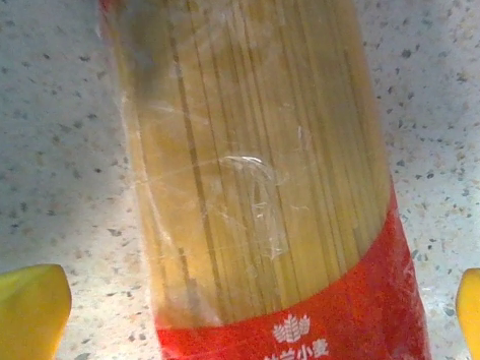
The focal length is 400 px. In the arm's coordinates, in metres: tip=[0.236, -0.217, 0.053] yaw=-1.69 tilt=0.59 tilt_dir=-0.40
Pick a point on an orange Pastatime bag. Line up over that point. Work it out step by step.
Orange Pastatime bag: pixel (283, 286)
Where the gripper would land: (251, 274)
Error right in the image ≈ 0.010 m
Error up in the image ≈ -0.004 m
Image right, in the arm's axes = (cos(yaw), sin(yaw)) = (cos(-1.69), sin(-1.69)) = (-0.119, -0.993)
Image up, in the arm's axes = (-sin(yaw), cos(yaw)) = (0.993, -0.119)
Move = error right × image right + error up × image up = 0.010 × (-0.119, -0.993) + (-0.004) × (0.993, -0.119) = (-0.005, -0.009) m
Target = tip + move = (0.236, -0.217) + (-0.005, -0.009) = (0.231, -0.226) m
Length of the move = √((-0.005)² + (-0.009)²) = 0.010 m
Lined up before the move (within 0.02 m)? 0.010 < 0.02, so yes
